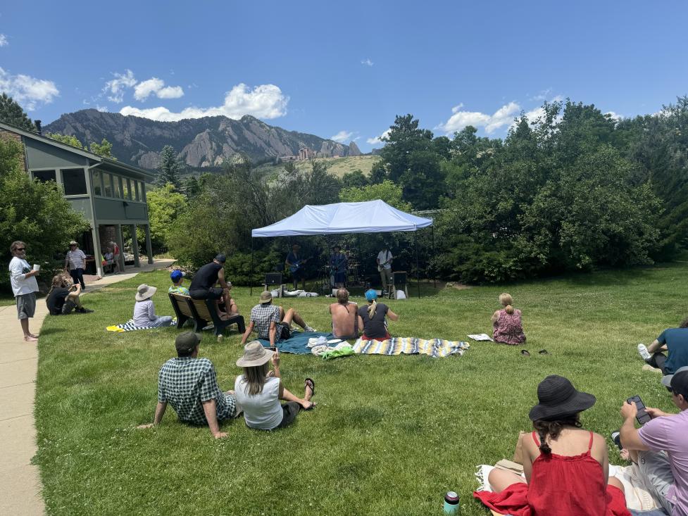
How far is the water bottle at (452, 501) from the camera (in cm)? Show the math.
Endpoints: (451, 491), (451, 514)
Real span ≈ 14.8 cm
Span in pixels = 514 - 491 = 23 px
Focal length ≈ 430 px
Distance from the camera = focal length * real span / span in pixels = 430 * 14.8 / 23 = 276.7 cm
